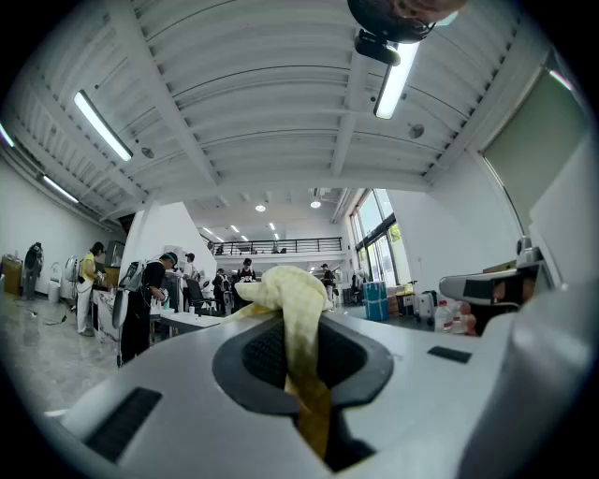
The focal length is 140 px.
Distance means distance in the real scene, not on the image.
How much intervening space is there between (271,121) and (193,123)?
98.8 cm

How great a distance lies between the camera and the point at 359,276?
564.4cm

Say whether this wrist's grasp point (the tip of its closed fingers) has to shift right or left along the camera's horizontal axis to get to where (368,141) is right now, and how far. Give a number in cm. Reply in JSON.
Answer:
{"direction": "right", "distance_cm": 97.2}

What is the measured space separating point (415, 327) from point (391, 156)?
2879 millimetres

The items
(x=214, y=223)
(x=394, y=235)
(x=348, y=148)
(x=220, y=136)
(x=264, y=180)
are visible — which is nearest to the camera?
(x=220, y=136)

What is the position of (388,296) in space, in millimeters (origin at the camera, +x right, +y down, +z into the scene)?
(2333, 1481, 3175)

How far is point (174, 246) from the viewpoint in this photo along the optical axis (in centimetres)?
320.4

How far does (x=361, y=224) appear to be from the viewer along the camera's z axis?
20.457ft

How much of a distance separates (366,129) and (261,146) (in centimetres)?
143.2

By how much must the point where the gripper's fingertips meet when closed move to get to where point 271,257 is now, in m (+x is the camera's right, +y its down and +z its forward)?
(-1.481, 0.947, 7.416)

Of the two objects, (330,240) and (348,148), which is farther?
(330,240)

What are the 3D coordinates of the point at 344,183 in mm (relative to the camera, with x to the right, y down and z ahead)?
(743, -904, 2151)

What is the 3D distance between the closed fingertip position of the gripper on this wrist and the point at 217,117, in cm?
195.0

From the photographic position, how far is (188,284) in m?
2.000

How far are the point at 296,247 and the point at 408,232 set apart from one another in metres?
5.526

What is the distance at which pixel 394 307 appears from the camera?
292.6cm

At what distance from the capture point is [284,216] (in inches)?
300.01

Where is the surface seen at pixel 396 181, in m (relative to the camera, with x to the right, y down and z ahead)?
(1.720, -1.034, 2.111)

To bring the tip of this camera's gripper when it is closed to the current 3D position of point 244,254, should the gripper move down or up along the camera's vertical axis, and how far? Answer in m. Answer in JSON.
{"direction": "down", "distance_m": 0.808}

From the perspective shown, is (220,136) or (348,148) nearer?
(220,136)

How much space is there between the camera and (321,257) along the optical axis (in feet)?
24.668

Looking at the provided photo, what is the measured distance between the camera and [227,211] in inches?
296.84

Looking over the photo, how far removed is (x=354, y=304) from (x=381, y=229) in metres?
3.521

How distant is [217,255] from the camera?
732.3 centimetres

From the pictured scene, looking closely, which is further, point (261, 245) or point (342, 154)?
point (261, 245)

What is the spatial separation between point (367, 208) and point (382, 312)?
4.336 meters

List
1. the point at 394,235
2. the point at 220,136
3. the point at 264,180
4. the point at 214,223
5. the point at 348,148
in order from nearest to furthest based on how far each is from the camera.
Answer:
the point at 220,136 → the point at 348,148 → the point at 264,180 → the point at 394,235 → the point at 214,223
